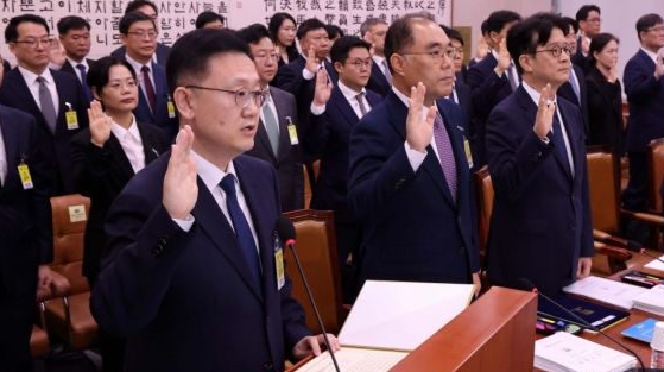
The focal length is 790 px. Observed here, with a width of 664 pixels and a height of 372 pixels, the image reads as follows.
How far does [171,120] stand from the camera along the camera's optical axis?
4275mm

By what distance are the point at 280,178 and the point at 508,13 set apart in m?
3.06

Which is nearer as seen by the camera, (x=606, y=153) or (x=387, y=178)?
(x=387, y=178)

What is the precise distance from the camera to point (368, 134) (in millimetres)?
2454

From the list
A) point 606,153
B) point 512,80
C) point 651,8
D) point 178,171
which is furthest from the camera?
point 651,8

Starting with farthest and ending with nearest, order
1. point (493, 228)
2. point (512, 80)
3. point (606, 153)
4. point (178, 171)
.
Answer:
point (512, 80) → point (606, 153) → point (493, 228) → point (178, 171)

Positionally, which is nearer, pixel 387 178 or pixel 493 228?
pixel 387 178

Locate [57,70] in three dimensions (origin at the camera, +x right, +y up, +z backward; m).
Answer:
(-1.59, 0.67, -4.61)

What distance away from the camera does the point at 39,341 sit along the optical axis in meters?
3.19

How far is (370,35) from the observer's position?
21.2 feet

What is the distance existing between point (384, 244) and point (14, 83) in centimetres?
263

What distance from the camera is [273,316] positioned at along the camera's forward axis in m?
1.64

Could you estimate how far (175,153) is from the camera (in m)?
1.41

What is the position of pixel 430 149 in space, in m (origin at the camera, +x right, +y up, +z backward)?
(0.31, 0.11, -2.46)

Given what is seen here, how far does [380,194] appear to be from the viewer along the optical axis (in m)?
2.26

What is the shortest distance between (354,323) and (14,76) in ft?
10.5

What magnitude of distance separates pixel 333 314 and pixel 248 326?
42.8 inches

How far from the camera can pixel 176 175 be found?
4.55 ft

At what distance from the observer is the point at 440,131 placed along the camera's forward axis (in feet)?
8.29

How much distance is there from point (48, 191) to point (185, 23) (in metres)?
3.57

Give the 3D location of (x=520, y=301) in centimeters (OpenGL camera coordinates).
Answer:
(31, -19, -128)

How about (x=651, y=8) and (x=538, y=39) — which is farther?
(x=651, y=8)

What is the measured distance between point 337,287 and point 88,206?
1.48 m
